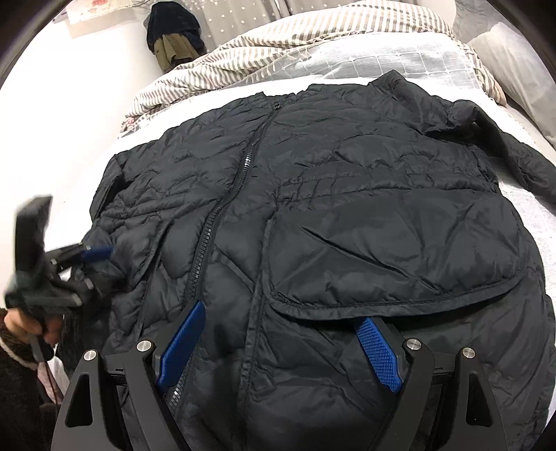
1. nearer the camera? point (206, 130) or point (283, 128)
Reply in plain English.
The closer one is point (283, 128).
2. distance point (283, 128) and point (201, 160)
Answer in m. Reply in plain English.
Just about 0.128 m.
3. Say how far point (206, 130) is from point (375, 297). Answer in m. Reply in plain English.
Looks like 0.393 m.
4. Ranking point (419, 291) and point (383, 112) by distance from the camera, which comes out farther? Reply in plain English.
Probably point (383, 112).
